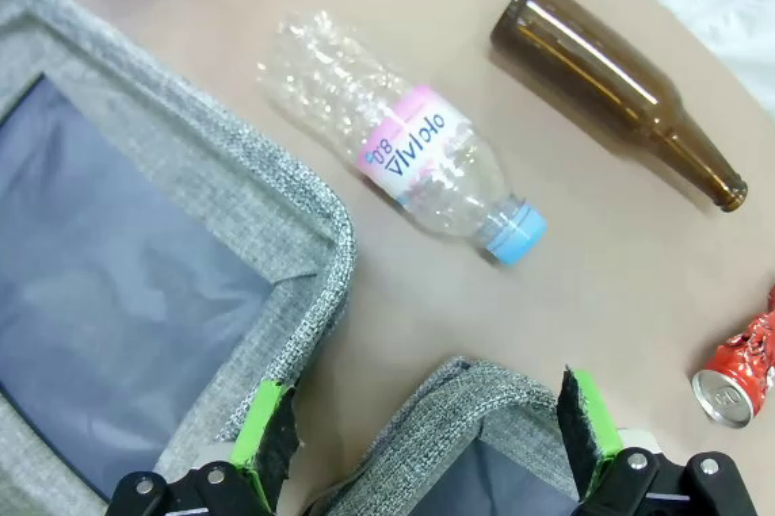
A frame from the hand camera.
(1) What size is the pink label along its longest edge? Round it.
Solution: about 0.06m
(2) Which of the grey Can basket or the crushed red can is the shorter distance from the camera?
Solution: the grey Can basket
